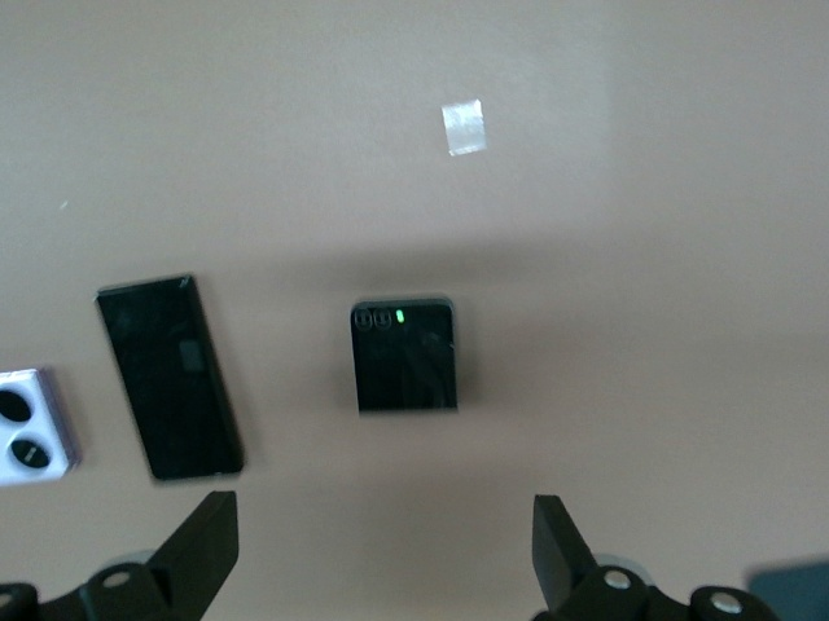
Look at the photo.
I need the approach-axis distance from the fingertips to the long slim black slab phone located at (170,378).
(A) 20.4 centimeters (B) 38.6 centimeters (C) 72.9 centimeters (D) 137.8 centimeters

(A) 20.4 centimeters

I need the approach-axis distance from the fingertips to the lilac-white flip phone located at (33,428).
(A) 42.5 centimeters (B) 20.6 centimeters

(B) 20.6 centimeters

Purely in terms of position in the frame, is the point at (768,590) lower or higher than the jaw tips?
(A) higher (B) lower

(B) lower

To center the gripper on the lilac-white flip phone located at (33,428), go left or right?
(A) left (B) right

(A) left

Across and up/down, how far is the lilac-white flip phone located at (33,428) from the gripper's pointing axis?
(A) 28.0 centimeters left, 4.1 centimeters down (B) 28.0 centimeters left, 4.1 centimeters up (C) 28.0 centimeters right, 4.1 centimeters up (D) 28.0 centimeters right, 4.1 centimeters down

(A) 28.0 centimeters left, 4.1 centimeters down

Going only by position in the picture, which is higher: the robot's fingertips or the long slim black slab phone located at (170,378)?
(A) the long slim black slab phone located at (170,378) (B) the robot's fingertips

(A) the long slim black slab phone located at (170,378)

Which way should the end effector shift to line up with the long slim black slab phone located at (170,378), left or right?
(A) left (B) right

(A) left

